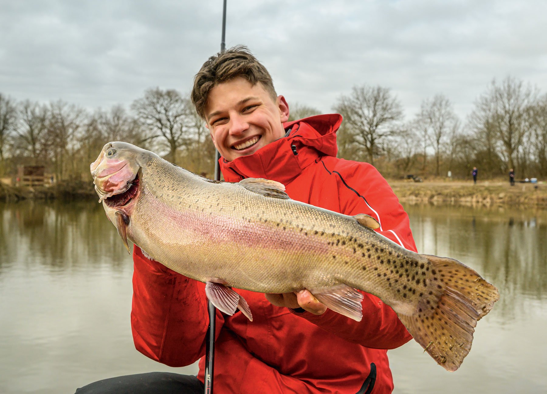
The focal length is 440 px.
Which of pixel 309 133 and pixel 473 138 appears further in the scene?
pixel 473 138

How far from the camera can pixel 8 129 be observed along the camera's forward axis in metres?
48.1

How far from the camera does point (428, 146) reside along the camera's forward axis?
5372cm

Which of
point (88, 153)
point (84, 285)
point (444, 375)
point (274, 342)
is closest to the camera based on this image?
point (274, 342)

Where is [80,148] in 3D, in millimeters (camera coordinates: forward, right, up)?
(40125, -17403, 4368)

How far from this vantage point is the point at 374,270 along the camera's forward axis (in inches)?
76.7

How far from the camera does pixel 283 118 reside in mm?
3621

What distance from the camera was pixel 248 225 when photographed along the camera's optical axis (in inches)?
79.8

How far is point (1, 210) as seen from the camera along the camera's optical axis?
27266 millimetres

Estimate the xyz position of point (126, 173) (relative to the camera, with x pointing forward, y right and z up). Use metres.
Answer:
(2.20, -0.73, 0.12)

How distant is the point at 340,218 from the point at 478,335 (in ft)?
24.0

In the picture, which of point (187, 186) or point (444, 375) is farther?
point (444, 375)

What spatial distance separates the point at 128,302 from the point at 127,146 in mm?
8185

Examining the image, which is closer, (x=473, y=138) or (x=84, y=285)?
(x=84, y=285)

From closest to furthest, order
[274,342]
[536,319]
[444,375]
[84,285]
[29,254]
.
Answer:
1. [274,342]
2. [444,375]
3. [536,319]
4. [84,285]
5. [29,254]

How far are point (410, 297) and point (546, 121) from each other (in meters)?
51.7

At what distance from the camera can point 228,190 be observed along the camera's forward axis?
2.14 meters

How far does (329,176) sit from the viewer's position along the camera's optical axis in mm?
2998

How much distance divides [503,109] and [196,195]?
51.4 meters

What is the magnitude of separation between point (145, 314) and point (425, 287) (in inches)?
64.7

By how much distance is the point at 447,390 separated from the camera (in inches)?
246

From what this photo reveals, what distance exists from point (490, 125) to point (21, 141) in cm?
4948

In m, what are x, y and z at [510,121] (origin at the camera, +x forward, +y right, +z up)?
(45.19, 24.12, 7.64)
